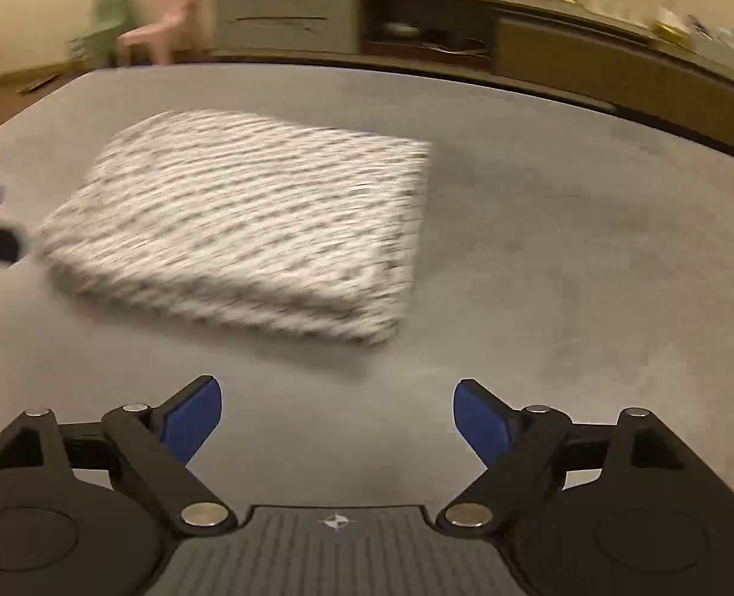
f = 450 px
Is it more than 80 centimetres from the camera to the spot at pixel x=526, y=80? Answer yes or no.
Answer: Yes
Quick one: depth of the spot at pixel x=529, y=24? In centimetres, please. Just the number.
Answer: 117.8
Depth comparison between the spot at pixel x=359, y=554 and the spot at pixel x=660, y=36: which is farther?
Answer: spot at pixel x=660, y=36
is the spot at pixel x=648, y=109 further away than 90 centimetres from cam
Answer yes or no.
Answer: Yes
